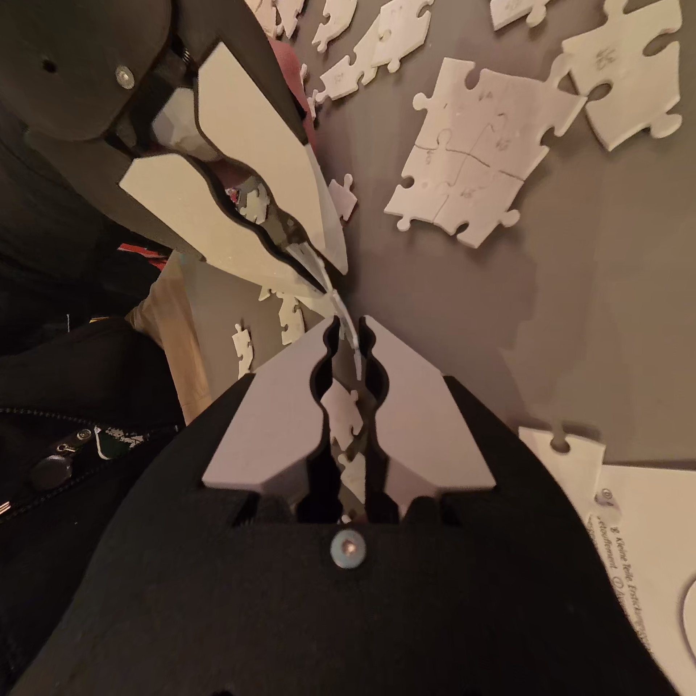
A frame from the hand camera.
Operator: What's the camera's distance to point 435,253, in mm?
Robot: Depth: 128 mm.
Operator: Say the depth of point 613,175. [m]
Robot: Looks like 0.089 m.
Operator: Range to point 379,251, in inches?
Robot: Approximately 5.8 in.
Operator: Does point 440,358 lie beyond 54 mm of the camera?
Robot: Yes.
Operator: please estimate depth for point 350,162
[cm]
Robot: 16.0 cm from the camera.
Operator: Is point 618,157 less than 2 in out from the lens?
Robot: No.
